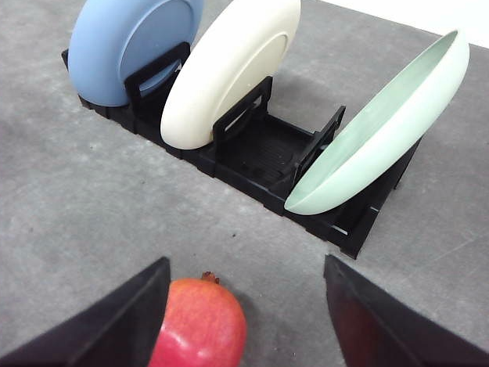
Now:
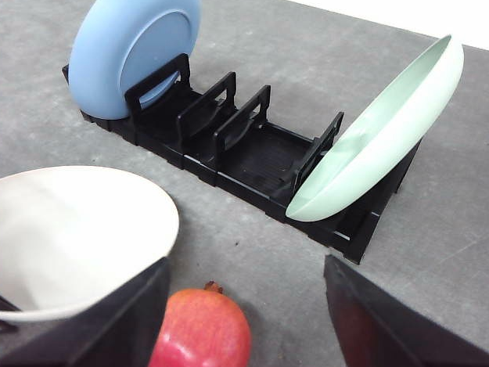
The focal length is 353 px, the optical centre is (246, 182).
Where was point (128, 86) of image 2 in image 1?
[128, 73]
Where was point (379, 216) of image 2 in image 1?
[377, 211]
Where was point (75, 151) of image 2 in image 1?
[73, 137]
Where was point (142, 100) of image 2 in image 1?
[141, 88]
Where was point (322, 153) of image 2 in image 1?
[322, 147]
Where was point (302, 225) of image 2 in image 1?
[300, 218]
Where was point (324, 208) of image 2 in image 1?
[323, 202]
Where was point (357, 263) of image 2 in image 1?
[354, 257]
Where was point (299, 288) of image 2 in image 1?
[295, 281]
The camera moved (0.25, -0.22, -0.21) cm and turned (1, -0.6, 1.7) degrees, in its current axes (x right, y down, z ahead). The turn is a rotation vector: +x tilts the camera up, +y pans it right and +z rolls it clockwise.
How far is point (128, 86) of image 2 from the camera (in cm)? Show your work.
Same point in image 1: (128, 73)
Lens distortion: small
Without the rotation = (128, 73) rotated by (-1, 0.6, -1.7) degrees = (130, 84)
Disparity in x = 130 − 128 = 2 px, too small to triangulate
Estimated depth ≈ 39.2 cm
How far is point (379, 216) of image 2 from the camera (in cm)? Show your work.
Same point in image 1: (377, 211)
Lens distortion: small
Without the rotation = (377, 211) rotated by (-1, 0.6, -1.7) degrees = (382, 213)
Disparity in x = 382 − 379 = 3 px, too small to triangulate
Estimated depth ≈ 28.6 cm
